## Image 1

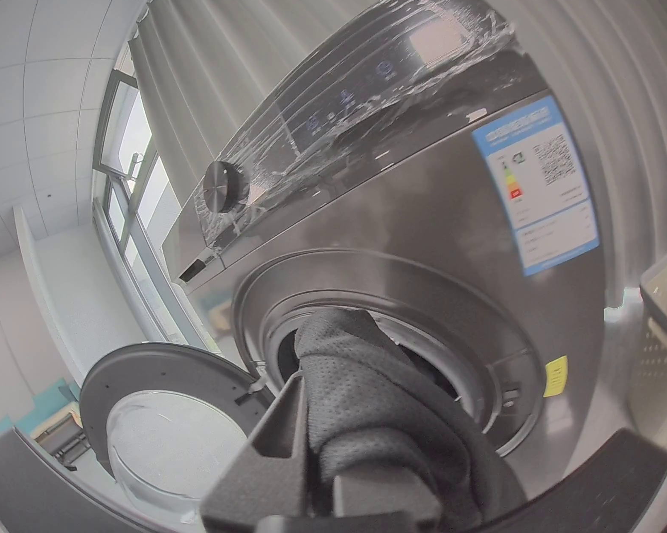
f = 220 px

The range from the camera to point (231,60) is sixty-four centimetres.
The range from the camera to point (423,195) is fifteen centimetres.
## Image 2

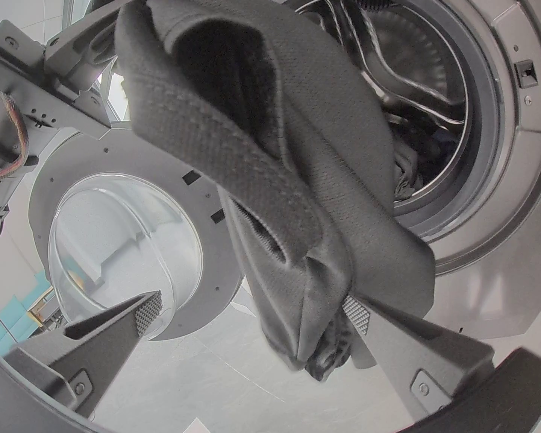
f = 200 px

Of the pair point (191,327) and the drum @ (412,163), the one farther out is point (191,327).
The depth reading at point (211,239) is thirty-two centimetres.
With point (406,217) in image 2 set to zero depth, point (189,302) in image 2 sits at eleven centimetres.
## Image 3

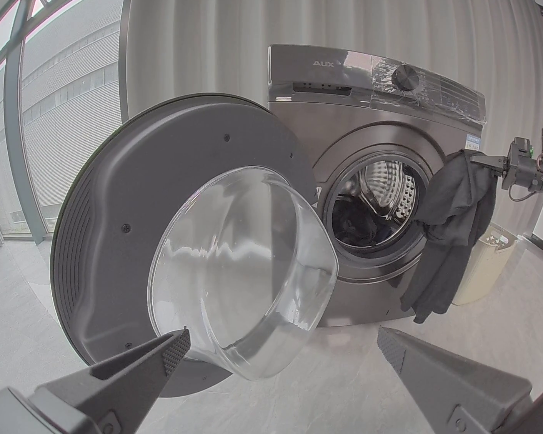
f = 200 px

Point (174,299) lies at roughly eighteen centimetres from the camera.
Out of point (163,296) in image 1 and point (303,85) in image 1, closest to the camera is point (303,85) in image 1.
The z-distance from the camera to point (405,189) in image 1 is fifteen centimetres.
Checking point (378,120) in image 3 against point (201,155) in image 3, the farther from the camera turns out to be point (378,120) in image 3.
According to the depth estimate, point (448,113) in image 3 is thirty-five centimetres from the camera.
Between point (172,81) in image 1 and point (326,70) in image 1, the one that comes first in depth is point (326,70) in image 1.
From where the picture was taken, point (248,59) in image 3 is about seventy-five centimetres away.
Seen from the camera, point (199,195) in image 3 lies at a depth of nineteen centimetres.
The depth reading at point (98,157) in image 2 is twenty-three centimetres.
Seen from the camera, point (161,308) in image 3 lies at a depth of eighteen centimetres.
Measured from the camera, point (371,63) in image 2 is thirty centimetres away.
